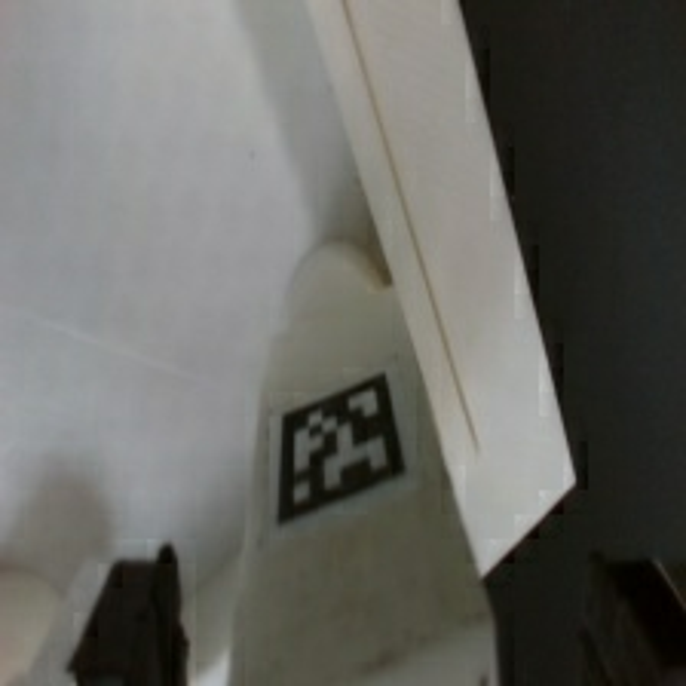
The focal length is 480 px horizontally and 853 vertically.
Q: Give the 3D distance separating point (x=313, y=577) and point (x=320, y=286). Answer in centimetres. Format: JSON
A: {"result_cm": 7.0}
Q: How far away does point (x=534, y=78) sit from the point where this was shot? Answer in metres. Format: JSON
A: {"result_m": 0.134}
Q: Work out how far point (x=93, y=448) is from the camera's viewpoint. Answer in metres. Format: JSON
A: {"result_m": 0.141}
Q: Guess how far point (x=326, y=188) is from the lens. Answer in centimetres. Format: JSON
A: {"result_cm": 13.2}
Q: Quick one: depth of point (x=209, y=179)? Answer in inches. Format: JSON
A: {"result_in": 5.1}
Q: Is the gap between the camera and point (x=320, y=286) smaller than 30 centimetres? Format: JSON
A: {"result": true}
